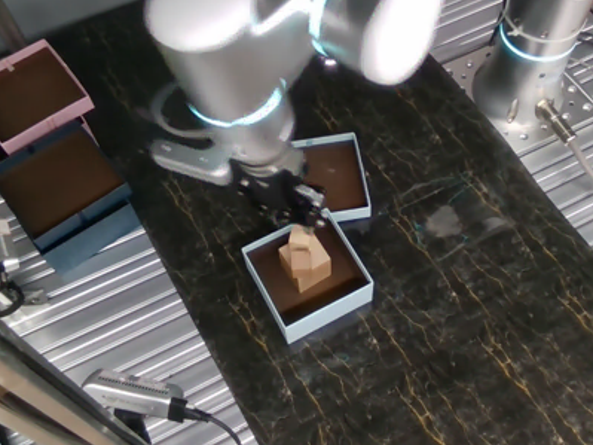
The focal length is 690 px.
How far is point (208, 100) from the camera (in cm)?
65.5
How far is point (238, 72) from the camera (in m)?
0.628
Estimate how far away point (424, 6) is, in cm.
61.8
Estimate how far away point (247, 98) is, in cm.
66.1
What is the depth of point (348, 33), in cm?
62.5
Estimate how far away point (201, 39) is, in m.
0.580
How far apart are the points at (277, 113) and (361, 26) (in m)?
0.148
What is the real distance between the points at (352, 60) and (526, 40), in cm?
50.8
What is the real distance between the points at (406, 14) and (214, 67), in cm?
17.7
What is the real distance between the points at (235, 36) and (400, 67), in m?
0.154
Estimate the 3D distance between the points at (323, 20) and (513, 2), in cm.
50.1
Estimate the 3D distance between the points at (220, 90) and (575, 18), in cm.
60.8
